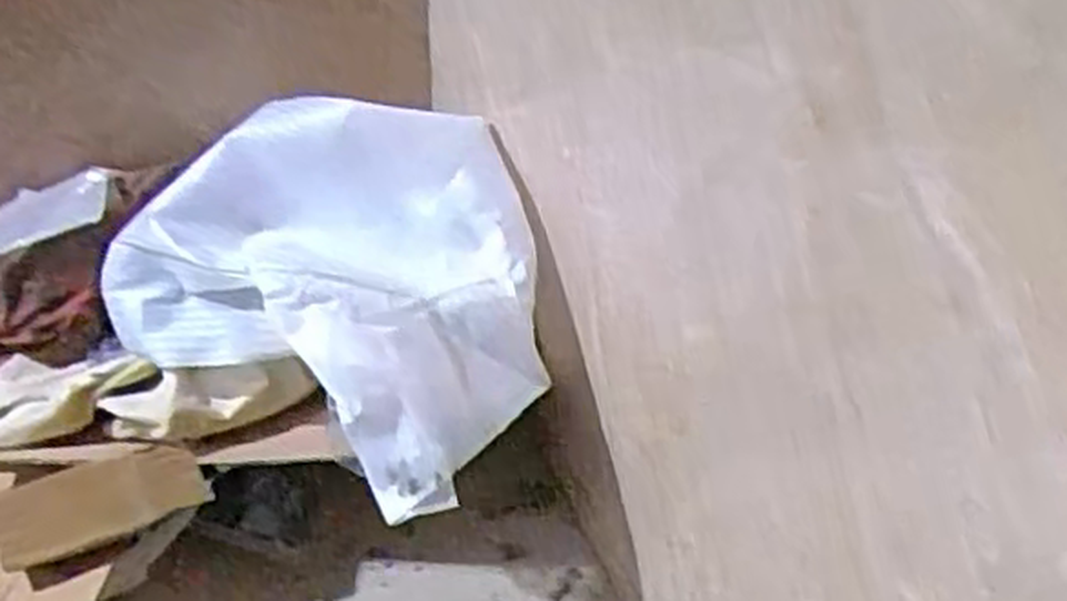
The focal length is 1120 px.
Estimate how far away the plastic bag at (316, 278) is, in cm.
88.1
